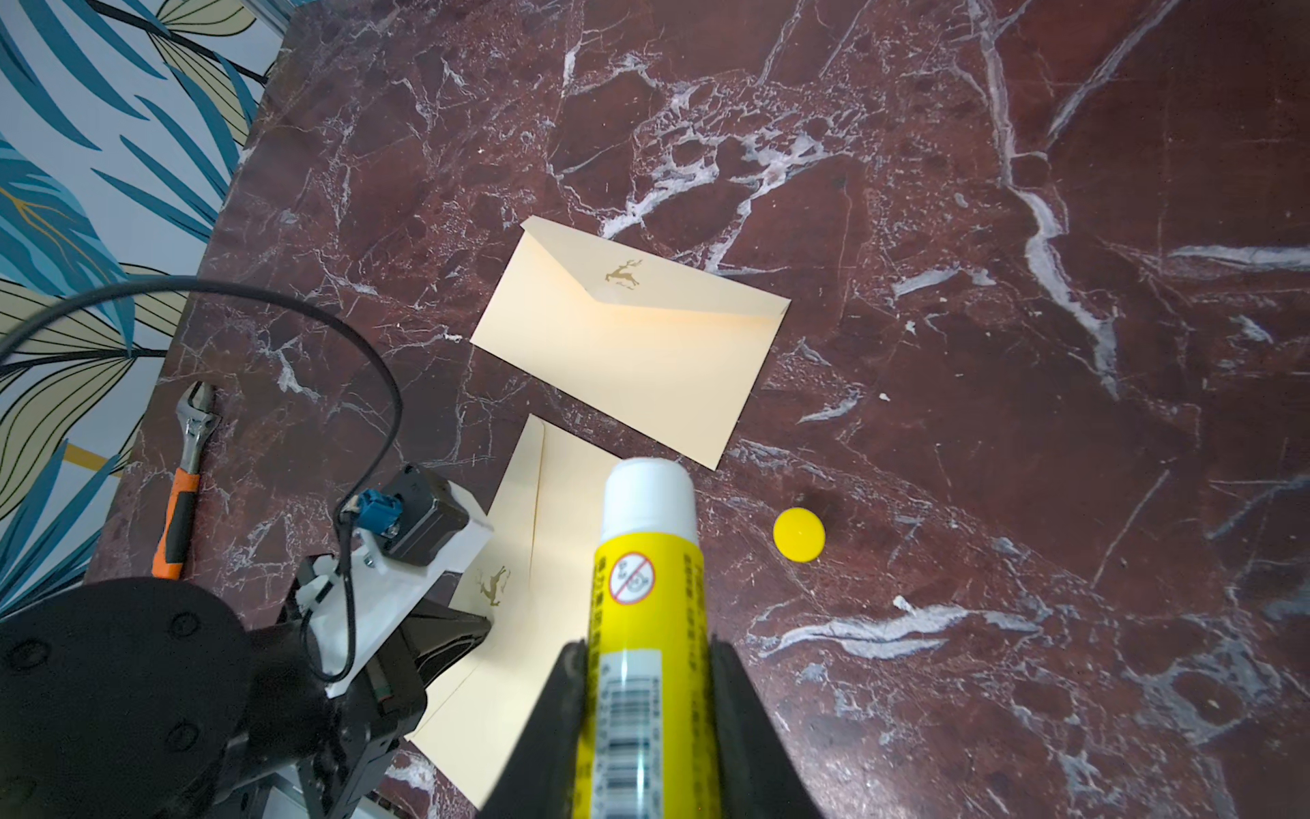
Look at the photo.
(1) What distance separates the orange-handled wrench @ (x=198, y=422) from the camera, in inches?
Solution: approx. 18.2 inches
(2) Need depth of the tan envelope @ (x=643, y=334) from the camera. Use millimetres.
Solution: approx. 319 millimetres
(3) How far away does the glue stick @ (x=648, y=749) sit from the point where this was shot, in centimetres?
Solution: approx. 6.8 centimetres
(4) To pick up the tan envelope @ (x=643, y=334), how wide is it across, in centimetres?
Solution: approx. 10.7 centimetres
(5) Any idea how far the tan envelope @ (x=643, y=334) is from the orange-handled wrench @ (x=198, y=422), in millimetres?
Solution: approx. 474 millimetres
